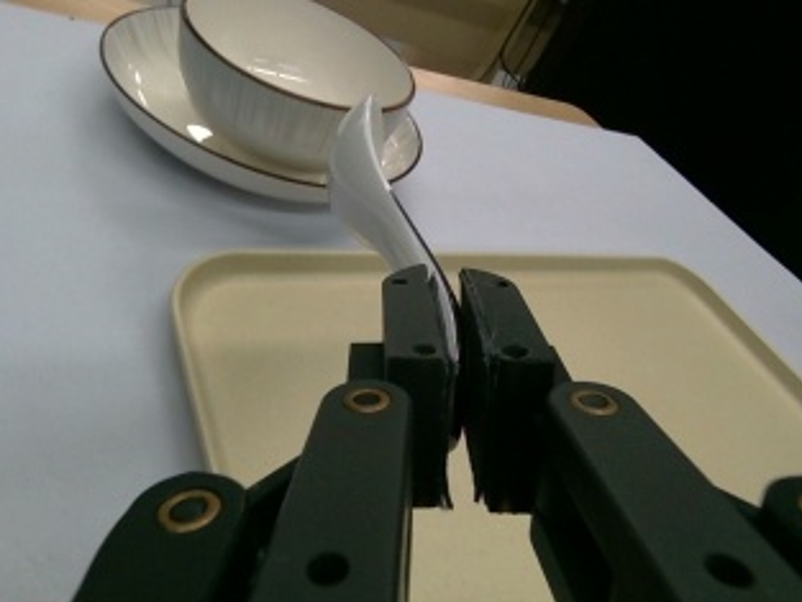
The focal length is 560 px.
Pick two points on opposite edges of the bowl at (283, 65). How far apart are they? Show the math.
Real size ≈ 10.9 cm
Opposite edges: (188, 85), (413, 85)
Size in pixels = 413 − 188 = 225 px
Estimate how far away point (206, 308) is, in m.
0.22
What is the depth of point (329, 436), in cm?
6.6
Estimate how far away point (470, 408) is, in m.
0.09
